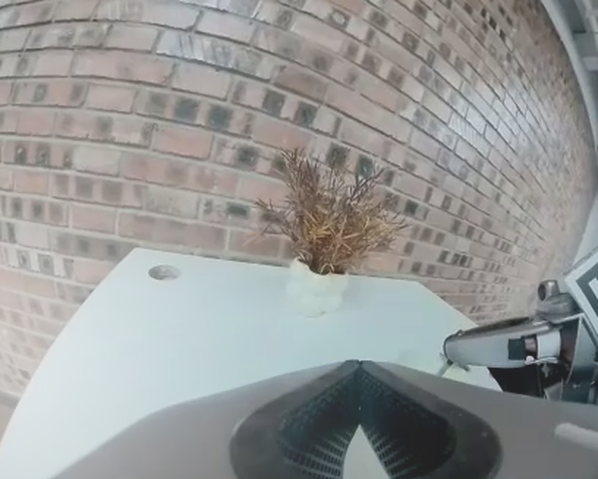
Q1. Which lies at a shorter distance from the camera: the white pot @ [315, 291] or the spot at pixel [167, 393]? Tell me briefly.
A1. The spot at pixel [167, 393], I think.

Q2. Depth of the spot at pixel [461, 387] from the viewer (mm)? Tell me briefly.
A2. Somewhere near 56 mm.

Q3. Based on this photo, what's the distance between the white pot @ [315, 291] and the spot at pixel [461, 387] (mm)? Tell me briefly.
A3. Somewhere around 295 mm.

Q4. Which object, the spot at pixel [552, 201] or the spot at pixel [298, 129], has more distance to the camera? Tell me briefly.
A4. Farther: the spot at pixel [552, 201]

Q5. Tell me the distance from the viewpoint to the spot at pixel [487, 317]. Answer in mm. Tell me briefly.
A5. Maybe 947 mm.

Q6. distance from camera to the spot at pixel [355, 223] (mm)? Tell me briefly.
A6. Depth: 304 mm.

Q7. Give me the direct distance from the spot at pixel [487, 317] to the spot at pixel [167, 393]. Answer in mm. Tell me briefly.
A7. Looks like 1478 mm.

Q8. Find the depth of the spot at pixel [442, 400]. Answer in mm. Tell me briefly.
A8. The camera is 50 mm from the spot at pixel [442, 400].

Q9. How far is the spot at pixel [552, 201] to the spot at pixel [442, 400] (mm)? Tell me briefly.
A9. About 1699 mm.

